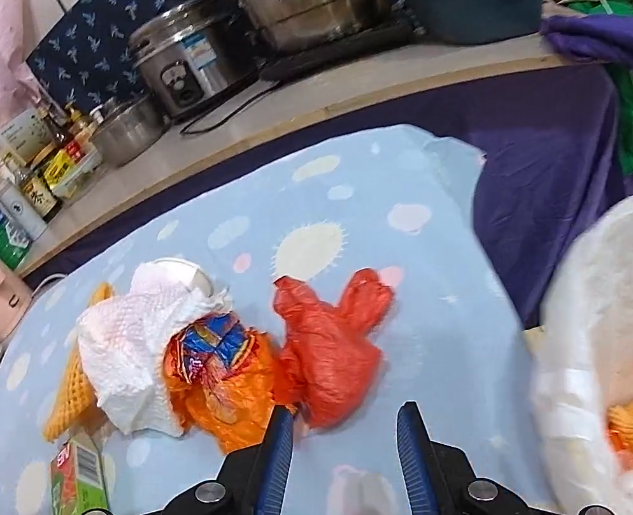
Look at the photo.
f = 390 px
camera range to the spot at pixel (x=432, y=354) (m):
0.204
camera range to the spot at pixel (x=347, y=40) (m):
0.602
depth order the spot at pixel (x=128, y=503) vs the spot at pixel (x=281, y=108) - farther:
spot at pixel (x=281, y=108)
real distance the spot at pixel (x=347, y=40) to the spot at pixel (x=281, y=108) (m):
0.185
measured depth of the spot at pixel (x=195, y=242) (m):
0.400
distance from camera to the spot at pixel (x=109, y=427) (m):
0.260
